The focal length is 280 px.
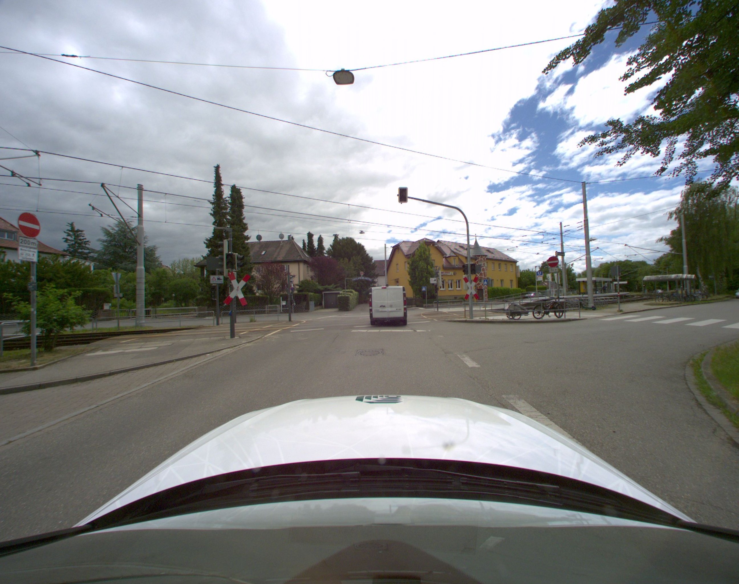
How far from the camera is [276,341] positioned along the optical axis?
9.62 metres

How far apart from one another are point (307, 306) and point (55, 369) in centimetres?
2641

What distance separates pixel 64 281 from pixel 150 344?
25000mm

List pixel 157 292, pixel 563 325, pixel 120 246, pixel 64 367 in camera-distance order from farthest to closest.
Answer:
pixel 120 246, pixel 157 292, pixel 563 325, pixel 64 367

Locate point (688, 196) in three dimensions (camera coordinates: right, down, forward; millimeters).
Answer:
(7910, -2339, 6980)

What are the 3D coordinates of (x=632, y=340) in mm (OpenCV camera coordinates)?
(7659, 1476, 8218)

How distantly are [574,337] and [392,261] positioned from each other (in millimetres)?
39997

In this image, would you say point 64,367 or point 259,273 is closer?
point 64,367

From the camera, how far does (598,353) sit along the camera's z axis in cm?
672

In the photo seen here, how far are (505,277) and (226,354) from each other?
189ft

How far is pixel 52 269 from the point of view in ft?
81.4

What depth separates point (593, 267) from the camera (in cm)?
2058

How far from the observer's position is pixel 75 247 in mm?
39953

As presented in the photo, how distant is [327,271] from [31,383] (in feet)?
121

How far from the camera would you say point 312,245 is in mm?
69474

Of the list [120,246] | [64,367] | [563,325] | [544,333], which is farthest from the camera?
[120,246]

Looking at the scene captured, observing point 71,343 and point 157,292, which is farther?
point 157,292

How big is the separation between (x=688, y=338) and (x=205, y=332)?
57.8 ft

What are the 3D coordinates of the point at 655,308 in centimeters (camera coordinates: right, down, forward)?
(2013, 130, 1980)

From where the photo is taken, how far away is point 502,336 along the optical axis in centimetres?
967

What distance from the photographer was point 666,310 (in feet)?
62.9

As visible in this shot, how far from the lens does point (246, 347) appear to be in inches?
346

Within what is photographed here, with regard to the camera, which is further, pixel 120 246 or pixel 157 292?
pixel 120 246
